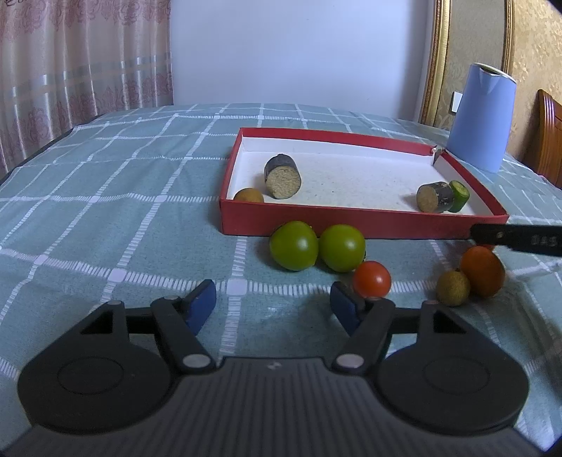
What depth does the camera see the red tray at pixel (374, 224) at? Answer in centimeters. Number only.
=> 20.3
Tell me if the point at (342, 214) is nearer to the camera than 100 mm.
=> nope
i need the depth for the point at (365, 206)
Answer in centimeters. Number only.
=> 25.7
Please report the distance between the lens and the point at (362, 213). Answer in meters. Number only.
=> 0.195
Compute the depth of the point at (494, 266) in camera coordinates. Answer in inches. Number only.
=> 5.6
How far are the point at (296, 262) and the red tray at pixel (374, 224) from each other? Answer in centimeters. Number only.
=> 7.8
